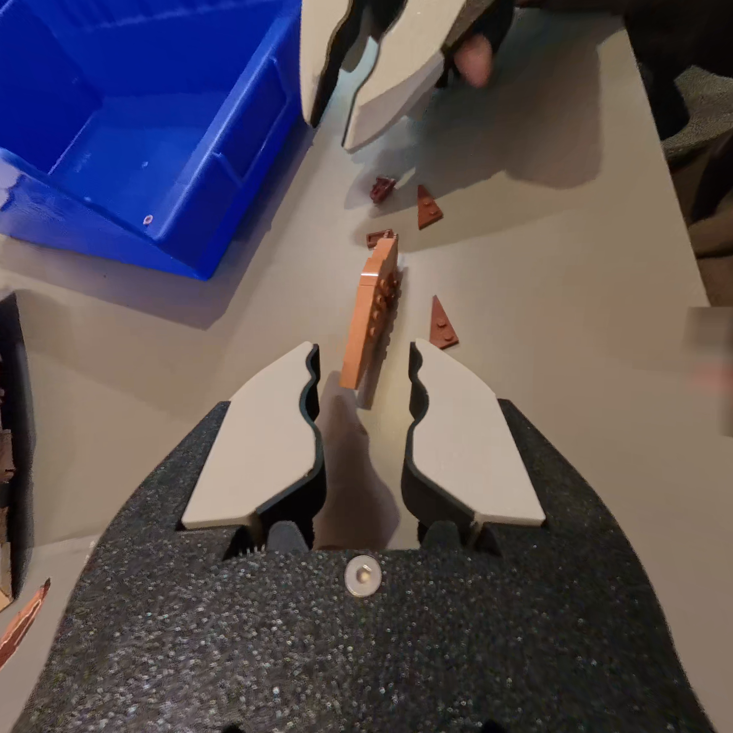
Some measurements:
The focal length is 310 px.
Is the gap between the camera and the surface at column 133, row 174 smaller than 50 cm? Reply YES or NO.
YES.

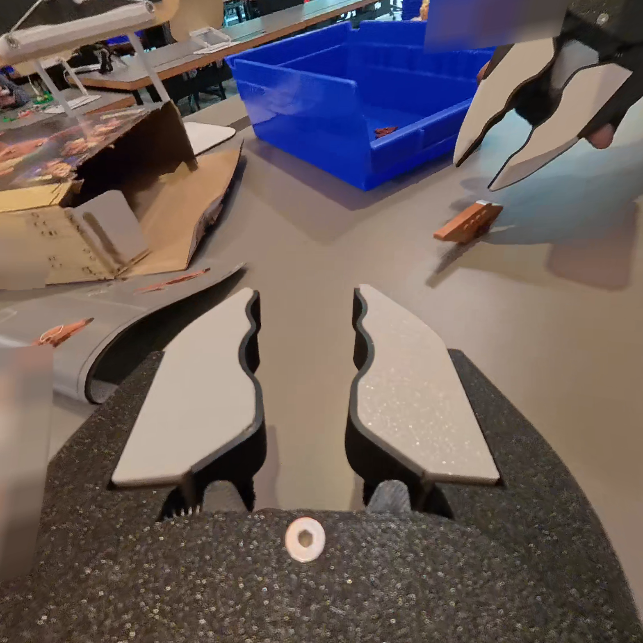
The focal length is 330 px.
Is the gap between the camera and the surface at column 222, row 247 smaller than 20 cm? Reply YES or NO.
NO.

